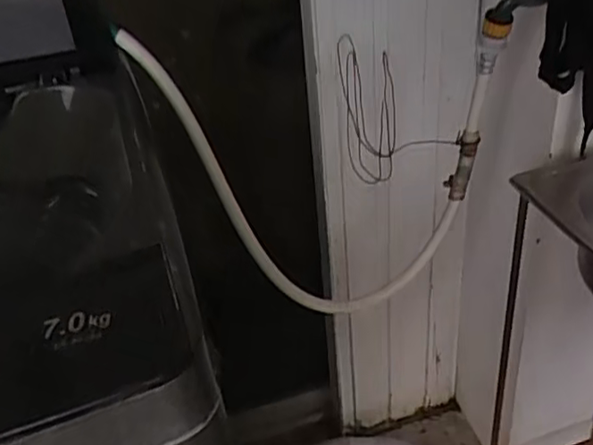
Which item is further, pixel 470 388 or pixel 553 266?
pixel 470 388

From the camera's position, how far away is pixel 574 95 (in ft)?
2.565

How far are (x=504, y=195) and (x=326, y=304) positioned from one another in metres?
0.394

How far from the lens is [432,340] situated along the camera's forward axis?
4.185ft

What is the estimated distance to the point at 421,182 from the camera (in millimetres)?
915

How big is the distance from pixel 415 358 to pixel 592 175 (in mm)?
631

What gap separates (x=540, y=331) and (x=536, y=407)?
19.1 centimetres

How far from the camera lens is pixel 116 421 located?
0.428 meters

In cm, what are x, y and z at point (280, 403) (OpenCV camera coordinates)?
(-3.1, 36.3, 133.1)

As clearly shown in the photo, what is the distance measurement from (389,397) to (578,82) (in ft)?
2.616

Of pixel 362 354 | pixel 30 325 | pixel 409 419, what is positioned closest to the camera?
pixel 30 325

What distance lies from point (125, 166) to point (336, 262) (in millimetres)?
662

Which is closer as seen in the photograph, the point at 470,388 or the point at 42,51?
the point at 42,51

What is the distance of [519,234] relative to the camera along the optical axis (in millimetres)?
798

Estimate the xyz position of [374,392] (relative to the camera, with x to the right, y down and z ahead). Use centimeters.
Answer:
(15.8, 34.4, 133.1)

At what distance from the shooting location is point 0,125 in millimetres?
673

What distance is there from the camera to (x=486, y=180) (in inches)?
37.72

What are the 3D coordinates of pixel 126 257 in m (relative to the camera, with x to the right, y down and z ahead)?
(-0.120, 0.025, 0.476)

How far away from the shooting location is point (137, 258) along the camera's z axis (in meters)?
0.468

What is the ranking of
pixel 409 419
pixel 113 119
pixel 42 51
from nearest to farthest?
pixel 113 119 < pixel 42 51 < pixel 409 419

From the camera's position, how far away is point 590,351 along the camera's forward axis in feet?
3.692

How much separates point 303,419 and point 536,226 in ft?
2.302

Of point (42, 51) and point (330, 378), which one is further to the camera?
point (330, 378)
